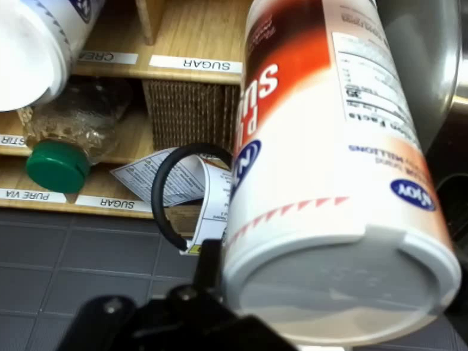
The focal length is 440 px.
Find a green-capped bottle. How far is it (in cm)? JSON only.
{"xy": [58, 167], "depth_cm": 30.9}
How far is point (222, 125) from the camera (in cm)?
34.7
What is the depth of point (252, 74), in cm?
18.4
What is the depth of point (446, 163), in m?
0.236
